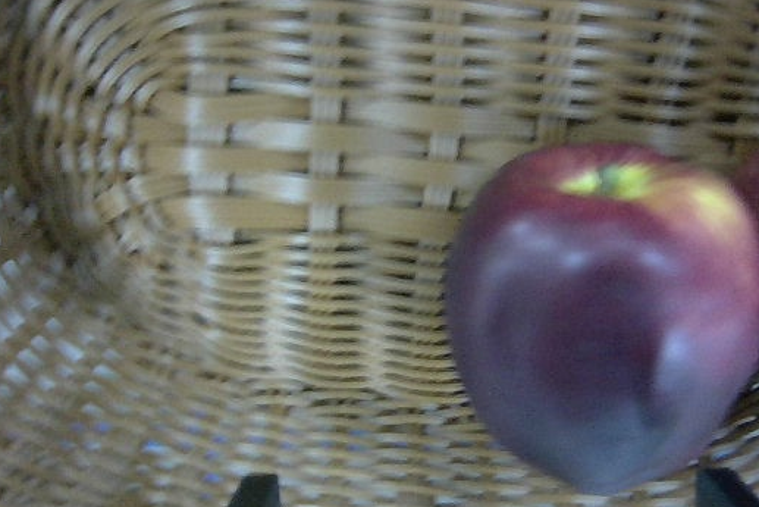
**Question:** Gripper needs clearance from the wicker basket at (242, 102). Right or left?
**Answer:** right

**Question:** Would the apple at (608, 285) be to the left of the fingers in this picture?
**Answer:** no

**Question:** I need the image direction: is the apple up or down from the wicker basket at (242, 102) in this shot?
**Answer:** down

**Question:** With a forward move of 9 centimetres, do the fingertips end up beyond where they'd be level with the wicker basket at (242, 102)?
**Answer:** yes

